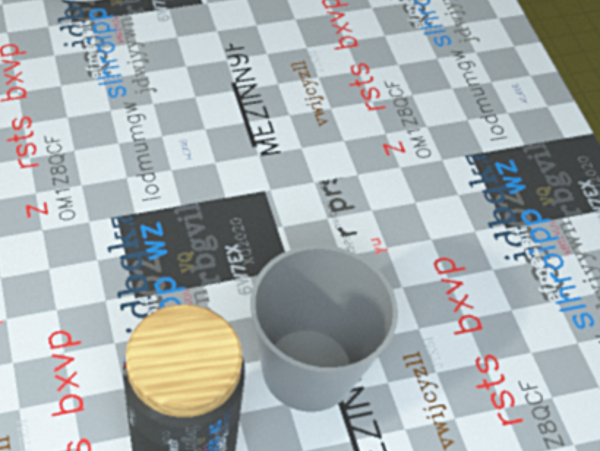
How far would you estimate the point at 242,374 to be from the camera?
48.8 centimetres

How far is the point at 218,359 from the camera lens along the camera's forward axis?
47.1 centimetres

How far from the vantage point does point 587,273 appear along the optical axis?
0.70 m

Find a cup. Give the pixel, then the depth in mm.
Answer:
(319, 324), 641 mm

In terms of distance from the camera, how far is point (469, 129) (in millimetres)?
773

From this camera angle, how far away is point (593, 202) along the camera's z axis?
742mm

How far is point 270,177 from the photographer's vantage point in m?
0.72

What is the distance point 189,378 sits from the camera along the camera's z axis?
0.46 meters

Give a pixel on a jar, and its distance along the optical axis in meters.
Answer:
(183,401), 0.456 meters
